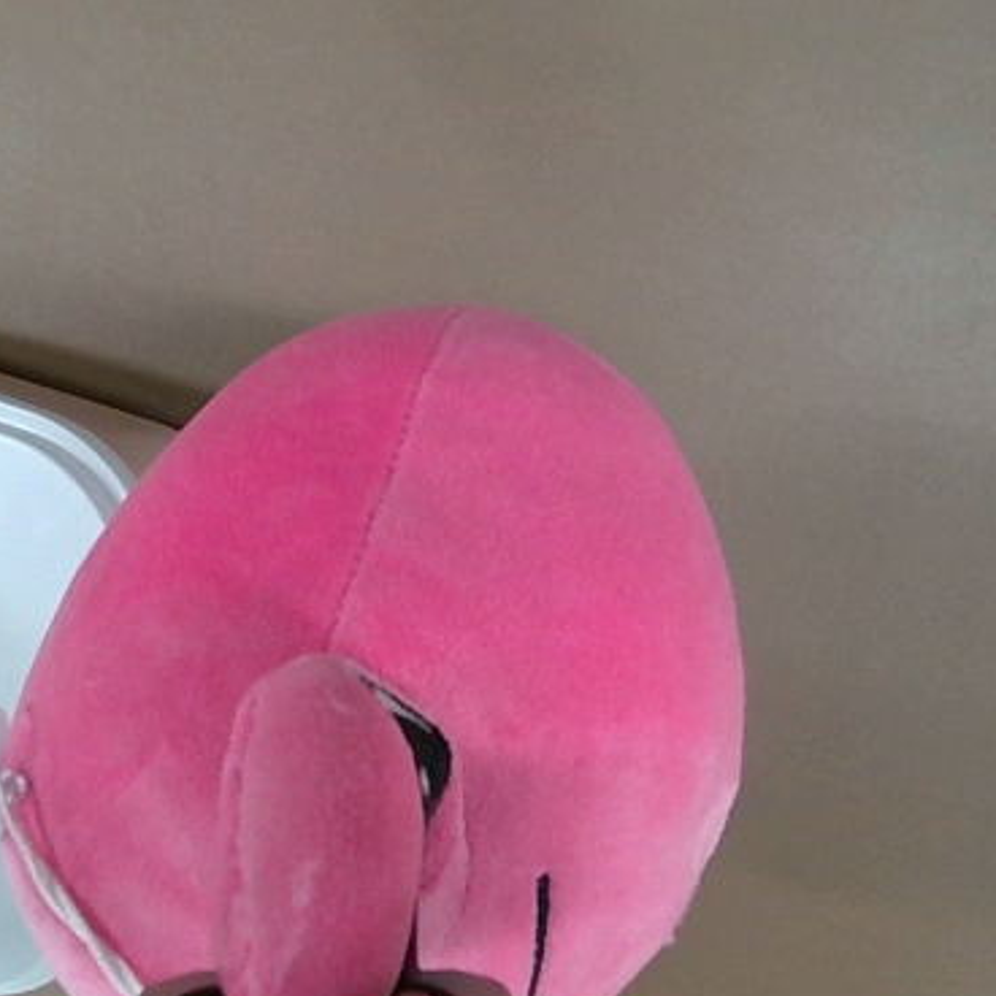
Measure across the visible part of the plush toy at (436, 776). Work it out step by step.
Physical size: about 12.9 cm
Edge pixels: (134, 490), (640, 968)
Size in the image = sqrt((640 - 134)^2 + (968 - 490)^2) = 696 px
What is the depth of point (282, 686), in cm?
15.1
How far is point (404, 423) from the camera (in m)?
0.197
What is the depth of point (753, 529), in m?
0.448
